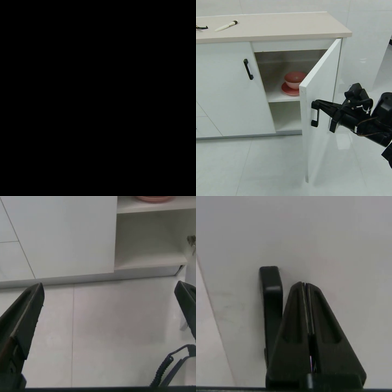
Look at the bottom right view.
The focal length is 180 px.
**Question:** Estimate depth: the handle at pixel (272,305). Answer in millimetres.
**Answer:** 116 millimetres.

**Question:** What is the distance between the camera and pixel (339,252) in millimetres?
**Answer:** 136 millimetres.

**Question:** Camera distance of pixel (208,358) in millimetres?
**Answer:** 815 millimetres.

